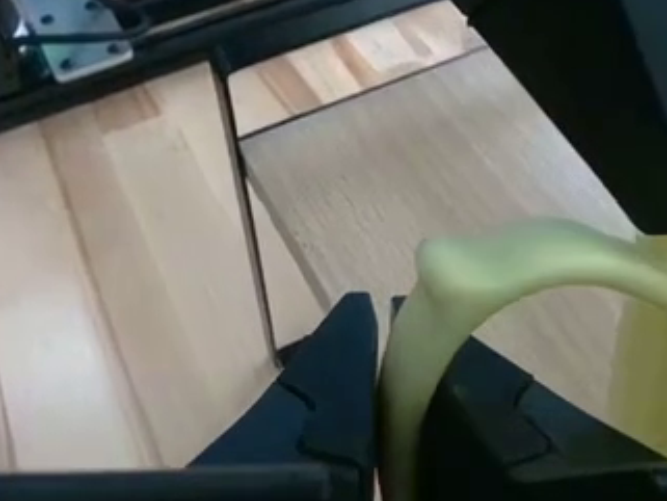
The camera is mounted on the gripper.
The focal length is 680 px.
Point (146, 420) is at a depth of 30.9 cm.
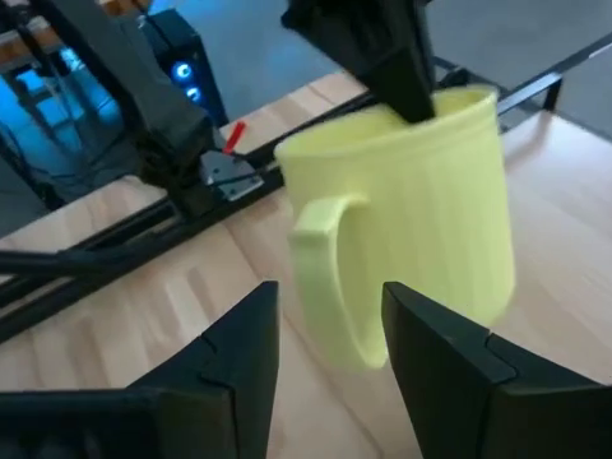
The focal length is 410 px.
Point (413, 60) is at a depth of 18.1 cm.
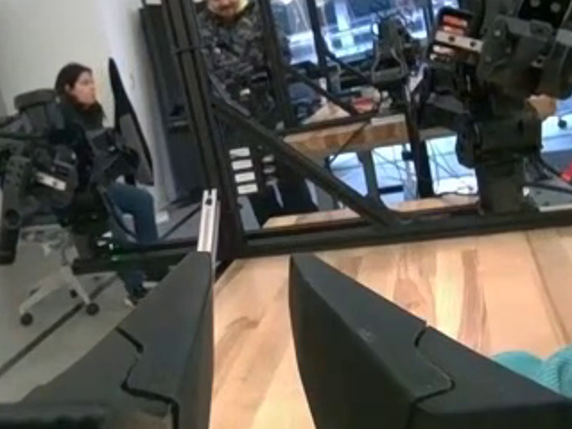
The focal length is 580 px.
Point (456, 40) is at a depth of 57.7 cm.
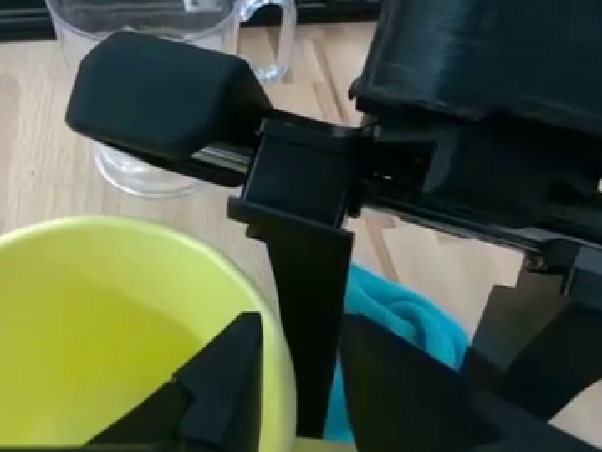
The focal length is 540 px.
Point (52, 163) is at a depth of 25.2 cm.
